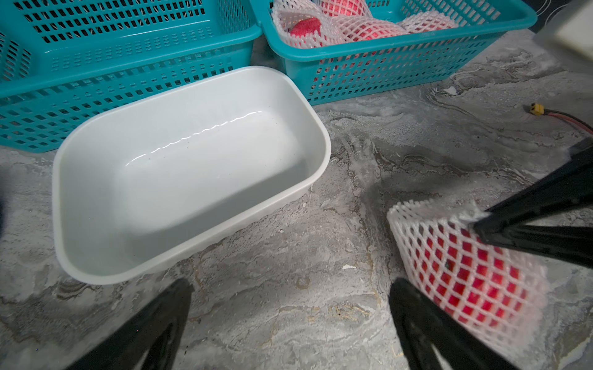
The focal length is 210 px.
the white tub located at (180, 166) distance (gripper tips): 22.2 centimetres
